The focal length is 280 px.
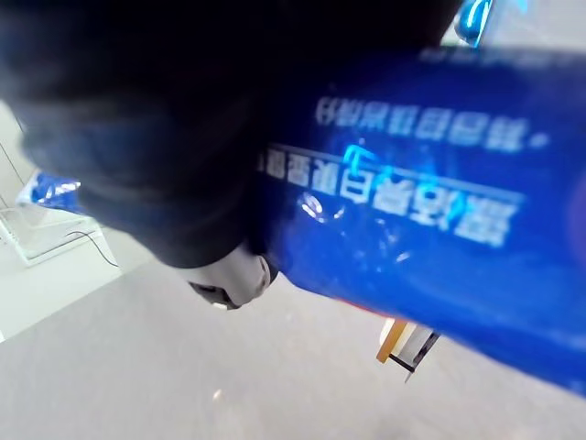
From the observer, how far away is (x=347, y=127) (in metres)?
0.06

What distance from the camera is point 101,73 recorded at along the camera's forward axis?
0.04 meters

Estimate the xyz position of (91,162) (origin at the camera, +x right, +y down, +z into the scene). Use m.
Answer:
(-0.039, -0.013, 0.056)

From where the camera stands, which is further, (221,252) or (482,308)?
(221,252)

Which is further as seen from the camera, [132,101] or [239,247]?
[239,247]

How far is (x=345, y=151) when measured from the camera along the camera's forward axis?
6.1 centimetres

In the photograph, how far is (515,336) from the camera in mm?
53

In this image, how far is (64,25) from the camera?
1.43 inches

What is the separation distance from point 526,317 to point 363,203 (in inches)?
1.44

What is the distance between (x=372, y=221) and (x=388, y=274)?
0.01 m

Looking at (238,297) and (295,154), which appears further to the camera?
(238,297)

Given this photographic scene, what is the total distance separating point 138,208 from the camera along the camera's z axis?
0.210 feet

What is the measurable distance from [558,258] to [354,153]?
4.0 centimetres

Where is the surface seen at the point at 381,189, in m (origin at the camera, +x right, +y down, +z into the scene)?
(0.021, -0.009, 0.061)

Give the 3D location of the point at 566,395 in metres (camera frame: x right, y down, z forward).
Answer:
(0.412, 0.243, 0.393)

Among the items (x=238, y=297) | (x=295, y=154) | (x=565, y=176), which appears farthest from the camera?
(x=238, y=297)

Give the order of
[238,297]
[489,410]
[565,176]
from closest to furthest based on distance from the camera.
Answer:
[565,176]
[238,297]
[489,410]

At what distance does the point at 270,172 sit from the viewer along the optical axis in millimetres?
72

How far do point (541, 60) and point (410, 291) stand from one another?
4.7 centimetres

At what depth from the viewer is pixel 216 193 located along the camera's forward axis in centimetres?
6.6

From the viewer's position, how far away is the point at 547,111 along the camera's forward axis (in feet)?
0.15
